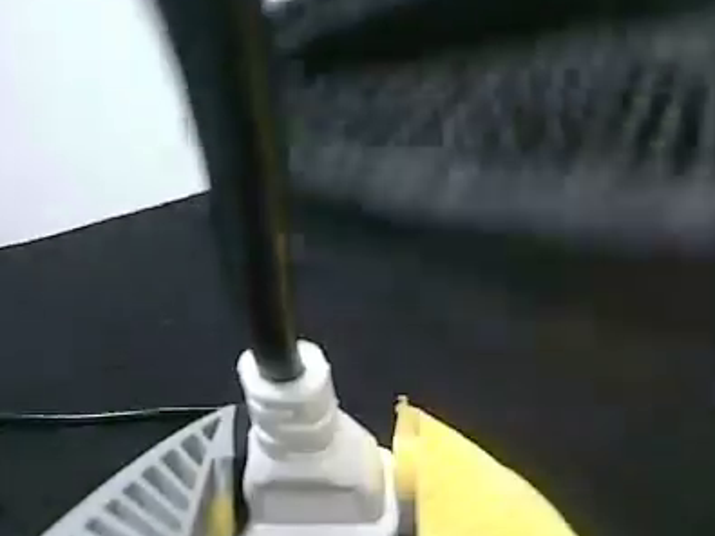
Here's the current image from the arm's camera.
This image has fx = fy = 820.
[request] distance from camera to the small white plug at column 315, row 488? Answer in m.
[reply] 0.116
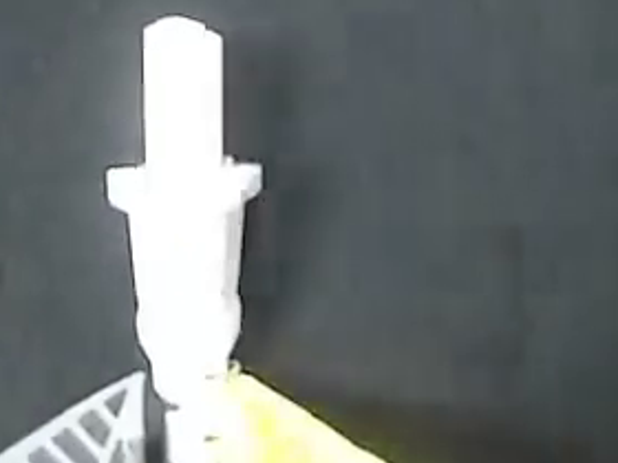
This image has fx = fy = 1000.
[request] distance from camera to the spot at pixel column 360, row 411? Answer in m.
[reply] 0.121
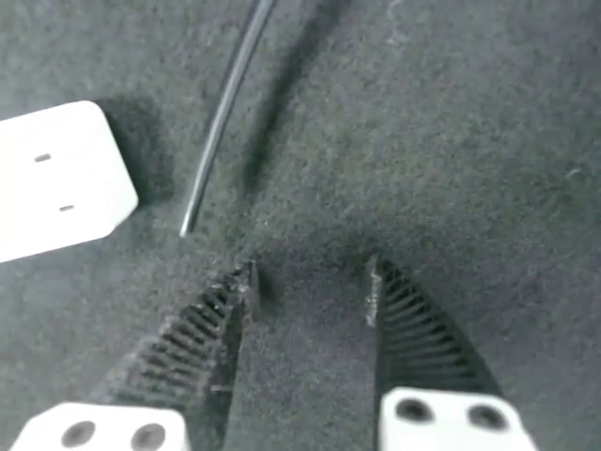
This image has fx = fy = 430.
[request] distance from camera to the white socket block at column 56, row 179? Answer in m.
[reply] 0.111
